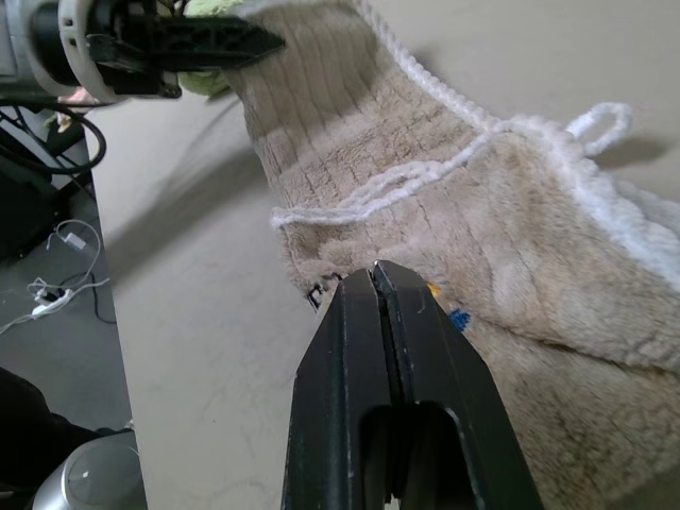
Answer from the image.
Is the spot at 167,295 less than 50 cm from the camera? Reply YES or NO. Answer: YES
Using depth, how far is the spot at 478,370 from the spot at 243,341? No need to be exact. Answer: approx. 15 cm
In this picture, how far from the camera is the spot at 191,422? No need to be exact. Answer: approx. 19 cm
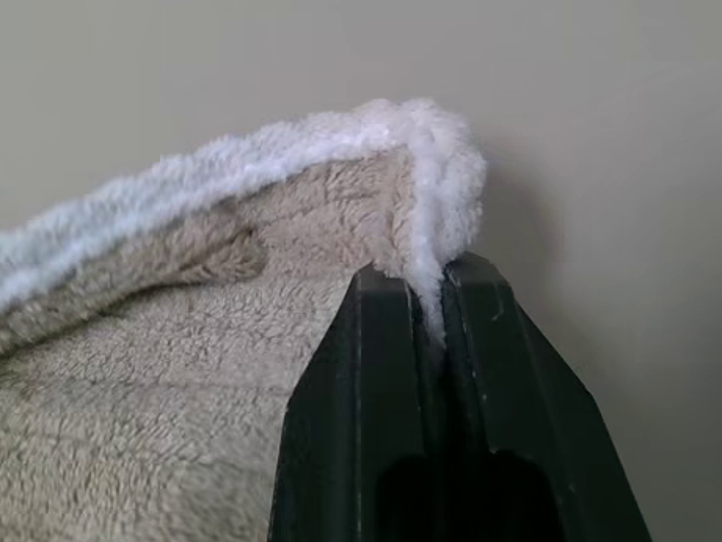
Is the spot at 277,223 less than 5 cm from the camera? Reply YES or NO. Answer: NO
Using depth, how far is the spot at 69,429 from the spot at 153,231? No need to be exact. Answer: approx. 3 cm
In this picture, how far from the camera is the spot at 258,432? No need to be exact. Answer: approx. 9 cm
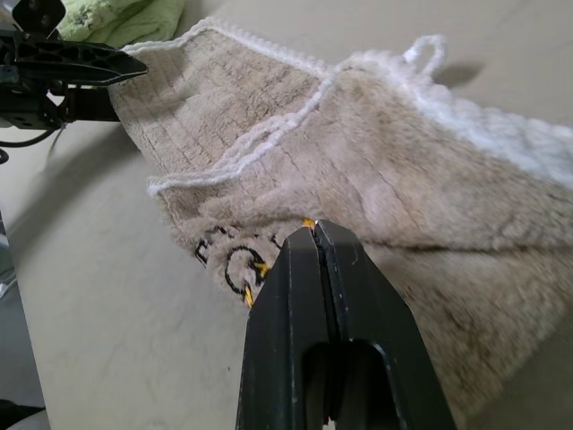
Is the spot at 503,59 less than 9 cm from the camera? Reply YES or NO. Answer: NO
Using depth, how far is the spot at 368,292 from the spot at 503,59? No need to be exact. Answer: approx. 15 cm
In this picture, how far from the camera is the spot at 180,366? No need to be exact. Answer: approx. 15 cm
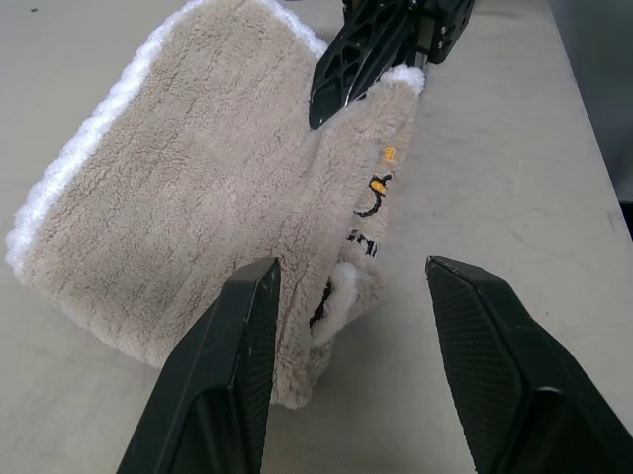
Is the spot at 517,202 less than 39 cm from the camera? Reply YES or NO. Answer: YES
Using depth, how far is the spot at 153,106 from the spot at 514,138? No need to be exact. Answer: approx. 17 cm
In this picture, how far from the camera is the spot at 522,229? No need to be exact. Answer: approx. 16 cm
